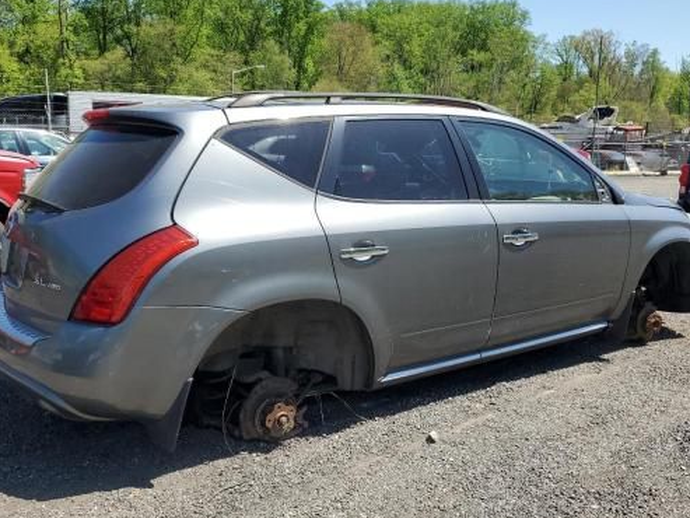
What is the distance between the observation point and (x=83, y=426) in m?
3.62

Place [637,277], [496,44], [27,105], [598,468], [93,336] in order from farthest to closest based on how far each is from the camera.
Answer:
[496,44] > [27,105] > [637,277] > [598,468] > [93,336]

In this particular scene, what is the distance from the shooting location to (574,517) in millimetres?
2944

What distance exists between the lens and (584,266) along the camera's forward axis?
4.45m

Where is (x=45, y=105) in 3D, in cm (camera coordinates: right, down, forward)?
(-1271, -650, 2953)

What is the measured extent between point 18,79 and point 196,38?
16130 mm

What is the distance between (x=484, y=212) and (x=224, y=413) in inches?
70.8

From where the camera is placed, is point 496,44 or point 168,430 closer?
point 168,430

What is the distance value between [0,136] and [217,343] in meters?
10.2

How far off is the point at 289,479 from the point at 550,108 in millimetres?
79353

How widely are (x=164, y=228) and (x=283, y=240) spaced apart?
54 cm

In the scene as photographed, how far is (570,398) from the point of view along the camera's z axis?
13.8 ft

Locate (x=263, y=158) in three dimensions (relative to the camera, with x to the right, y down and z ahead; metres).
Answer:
(-0.38, -0.47, 3.29)

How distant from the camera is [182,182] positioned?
302 cm

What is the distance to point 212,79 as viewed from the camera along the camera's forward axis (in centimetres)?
5647

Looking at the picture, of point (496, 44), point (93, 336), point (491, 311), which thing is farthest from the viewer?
point (496, 44)

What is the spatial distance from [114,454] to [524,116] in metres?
75.6

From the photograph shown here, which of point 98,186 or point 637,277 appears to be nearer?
point 98,186

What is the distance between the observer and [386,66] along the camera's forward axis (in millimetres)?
78894

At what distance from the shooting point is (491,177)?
413 centimetres

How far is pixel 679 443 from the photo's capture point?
3646mm

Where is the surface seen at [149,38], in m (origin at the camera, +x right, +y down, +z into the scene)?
(-15.10, -16.98, 53.79)
